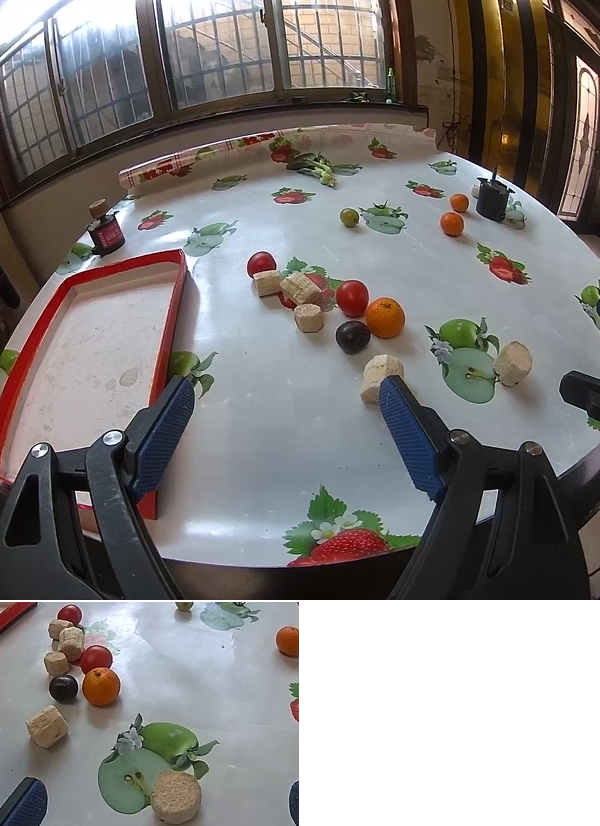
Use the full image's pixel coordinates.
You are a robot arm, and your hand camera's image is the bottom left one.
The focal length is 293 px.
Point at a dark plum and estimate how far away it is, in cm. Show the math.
Location: (63, 687)
Edge pixels: (62, 675), (65, 704)
Apparent span = √((65 - 62)² + (704 - 675)²) = 29 px
Physical span ≈ 2.6 cm
Depth = focal length · physical span / apparent span = 293 · 2.6 / 29 = 26.3 cm
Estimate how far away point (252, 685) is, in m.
0.292
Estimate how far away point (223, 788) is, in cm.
21.0
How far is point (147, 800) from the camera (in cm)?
20.3
